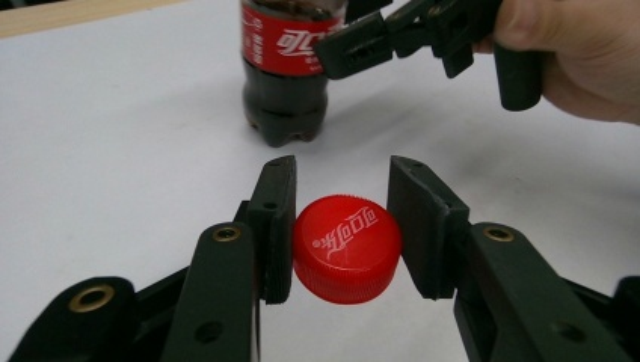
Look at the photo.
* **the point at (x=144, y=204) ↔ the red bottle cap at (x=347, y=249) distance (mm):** 165
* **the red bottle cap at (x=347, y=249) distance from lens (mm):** 85
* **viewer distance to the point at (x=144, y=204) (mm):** 202
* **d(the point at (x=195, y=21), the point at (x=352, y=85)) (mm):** 178
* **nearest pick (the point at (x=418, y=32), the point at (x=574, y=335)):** point at (x=574, y=335)
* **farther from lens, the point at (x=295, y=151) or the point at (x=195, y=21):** point at (x=195, y=21)
